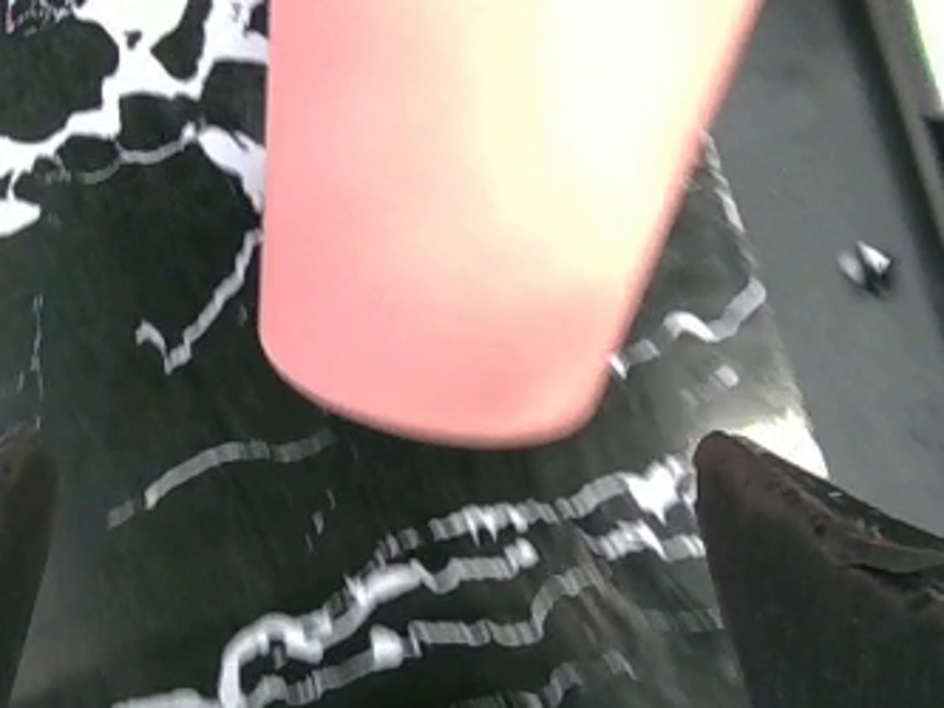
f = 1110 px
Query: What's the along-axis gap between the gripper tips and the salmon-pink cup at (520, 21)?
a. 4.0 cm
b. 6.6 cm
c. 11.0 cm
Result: a. 4.0 cm
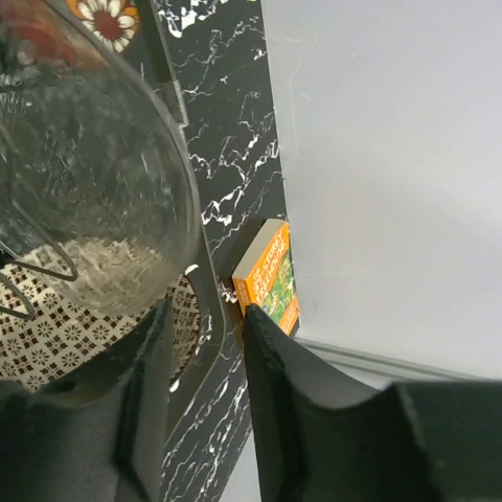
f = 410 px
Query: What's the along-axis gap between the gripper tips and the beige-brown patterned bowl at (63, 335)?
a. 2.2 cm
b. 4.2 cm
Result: b. 4.2 cm
